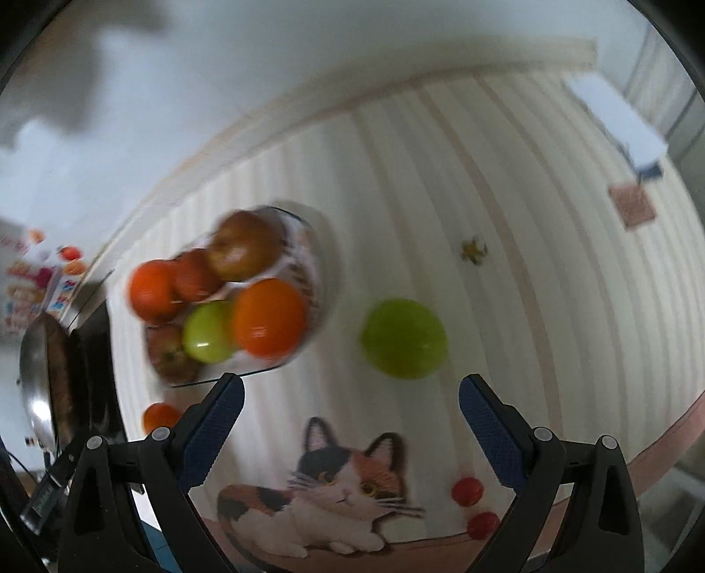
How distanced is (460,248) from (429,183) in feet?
0.226

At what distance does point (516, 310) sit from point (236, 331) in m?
0.225

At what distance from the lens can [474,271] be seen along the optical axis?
0.675ft

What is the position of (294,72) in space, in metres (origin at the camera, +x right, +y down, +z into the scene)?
(-0.060, -0.251, 0.219)

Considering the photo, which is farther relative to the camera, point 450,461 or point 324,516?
point 324,516

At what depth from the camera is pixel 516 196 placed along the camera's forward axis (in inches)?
7.89

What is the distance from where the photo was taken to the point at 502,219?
0.203m

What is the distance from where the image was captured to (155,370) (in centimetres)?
21.9

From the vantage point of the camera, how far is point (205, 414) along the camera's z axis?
0.076 meters

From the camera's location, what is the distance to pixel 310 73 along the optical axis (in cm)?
22.6

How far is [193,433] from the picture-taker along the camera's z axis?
66 mm

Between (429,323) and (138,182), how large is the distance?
0.416 meters

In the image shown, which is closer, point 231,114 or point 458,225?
point 458,225

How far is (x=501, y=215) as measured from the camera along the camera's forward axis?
203 millimetres

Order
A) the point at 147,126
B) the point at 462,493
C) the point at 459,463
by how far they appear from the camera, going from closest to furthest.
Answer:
the point at 462,493 < the point at 459,463 < the point at 147,126

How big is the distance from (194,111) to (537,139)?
38.0cm

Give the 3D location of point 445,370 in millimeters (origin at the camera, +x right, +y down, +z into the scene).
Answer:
(77, 57, 202)
